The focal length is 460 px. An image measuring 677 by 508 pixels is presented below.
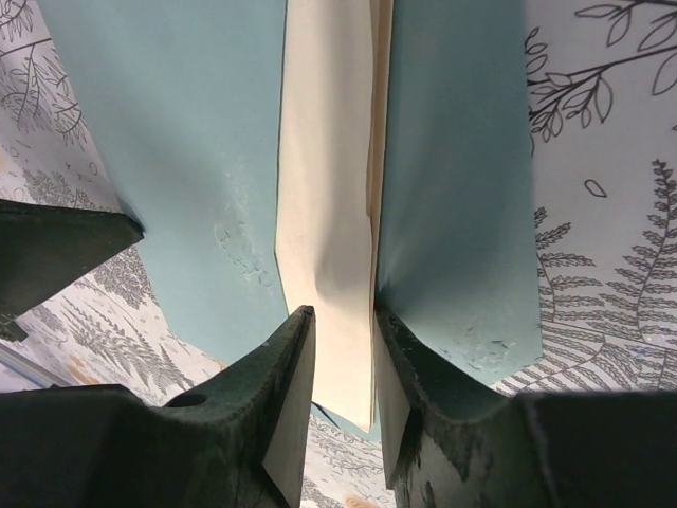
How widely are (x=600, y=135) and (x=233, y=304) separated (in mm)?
156

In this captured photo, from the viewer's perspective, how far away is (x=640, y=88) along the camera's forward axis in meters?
0.08

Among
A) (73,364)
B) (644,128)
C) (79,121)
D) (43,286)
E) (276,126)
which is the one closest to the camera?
(644,128)

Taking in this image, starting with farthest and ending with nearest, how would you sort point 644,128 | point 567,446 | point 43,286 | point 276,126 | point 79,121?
point 43,286
point 79,121
point 276,126
point 644,128
point 567,446

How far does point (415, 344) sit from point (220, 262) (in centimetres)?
10.1

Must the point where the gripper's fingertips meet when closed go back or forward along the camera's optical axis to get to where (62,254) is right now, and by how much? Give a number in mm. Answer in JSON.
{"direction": "forward", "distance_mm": 41}

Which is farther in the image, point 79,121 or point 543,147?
point 79,121

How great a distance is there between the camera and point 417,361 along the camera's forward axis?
0.310ft

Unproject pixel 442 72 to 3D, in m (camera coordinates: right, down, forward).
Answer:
(0.021, -0.036, 0.091)

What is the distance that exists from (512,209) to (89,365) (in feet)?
1.45

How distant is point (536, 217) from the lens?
0.10m

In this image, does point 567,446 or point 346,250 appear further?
point 346,250

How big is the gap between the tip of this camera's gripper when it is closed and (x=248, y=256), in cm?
4.4

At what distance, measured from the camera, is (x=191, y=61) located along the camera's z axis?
12.2cm

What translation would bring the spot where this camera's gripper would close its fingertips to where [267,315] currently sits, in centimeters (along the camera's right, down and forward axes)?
(-3.1, 0.6, 4.2)

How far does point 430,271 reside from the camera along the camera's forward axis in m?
0.13

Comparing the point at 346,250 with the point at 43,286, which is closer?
the point at 346,250

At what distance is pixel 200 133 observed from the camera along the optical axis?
5.47 inches

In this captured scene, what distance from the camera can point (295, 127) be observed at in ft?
0.39

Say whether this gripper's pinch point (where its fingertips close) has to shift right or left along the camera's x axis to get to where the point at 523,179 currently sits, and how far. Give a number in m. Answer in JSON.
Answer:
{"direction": "right", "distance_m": 0.038}

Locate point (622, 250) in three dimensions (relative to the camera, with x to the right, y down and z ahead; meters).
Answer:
(0.060, -0.001, 0.096)

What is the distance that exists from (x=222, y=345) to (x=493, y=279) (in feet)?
0.52

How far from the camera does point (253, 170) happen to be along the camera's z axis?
13.7 centimetres

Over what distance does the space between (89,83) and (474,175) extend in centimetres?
12.9

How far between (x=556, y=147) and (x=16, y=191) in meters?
0.26

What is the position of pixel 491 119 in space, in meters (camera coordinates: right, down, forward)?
(0.031, -0.027, 0.092)

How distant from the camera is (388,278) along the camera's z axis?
138 mm
